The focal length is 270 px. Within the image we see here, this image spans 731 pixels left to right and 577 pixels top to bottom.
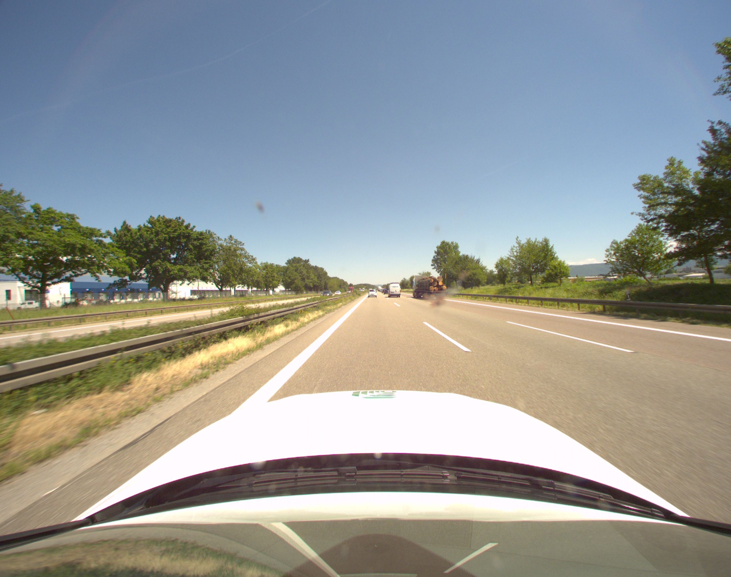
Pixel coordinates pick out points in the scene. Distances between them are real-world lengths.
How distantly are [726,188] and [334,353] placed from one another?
20.6 m

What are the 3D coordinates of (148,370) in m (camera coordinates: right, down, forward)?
(-3.86, 1.44, 4.76)

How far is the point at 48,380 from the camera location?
349cm

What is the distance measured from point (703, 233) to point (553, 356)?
1828 cm

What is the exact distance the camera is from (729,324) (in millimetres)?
10371

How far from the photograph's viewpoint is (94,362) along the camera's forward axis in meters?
4.03

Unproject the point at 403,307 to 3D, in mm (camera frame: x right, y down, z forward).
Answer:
(2617, 1666, 21983)

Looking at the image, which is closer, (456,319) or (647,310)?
(456,319)

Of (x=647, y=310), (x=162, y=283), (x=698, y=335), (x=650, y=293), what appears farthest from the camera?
(x=162, y=283)

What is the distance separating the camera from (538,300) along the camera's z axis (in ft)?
85.0

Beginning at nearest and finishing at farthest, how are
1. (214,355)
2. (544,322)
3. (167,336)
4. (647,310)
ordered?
(167,336) → (214,355) → (544,322) → (647,310)

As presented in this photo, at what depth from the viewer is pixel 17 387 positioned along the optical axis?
3144 millimetres

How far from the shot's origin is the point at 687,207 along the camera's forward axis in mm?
15396

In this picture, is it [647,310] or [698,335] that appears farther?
[647,310]

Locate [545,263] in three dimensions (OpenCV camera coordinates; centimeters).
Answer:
(2181, -290, 3412)

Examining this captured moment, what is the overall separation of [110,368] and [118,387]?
1.12 ft

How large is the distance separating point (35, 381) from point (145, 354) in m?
1.62

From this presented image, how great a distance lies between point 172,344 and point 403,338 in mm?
5748

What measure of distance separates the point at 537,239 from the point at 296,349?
3802 cm

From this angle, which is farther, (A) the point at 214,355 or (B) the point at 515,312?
(B) the point at 515,312

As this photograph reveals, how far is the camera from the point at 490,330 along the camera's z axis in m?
9.86

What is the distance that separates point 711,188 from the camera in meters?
14.0

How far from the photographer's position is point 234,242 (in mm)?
71578
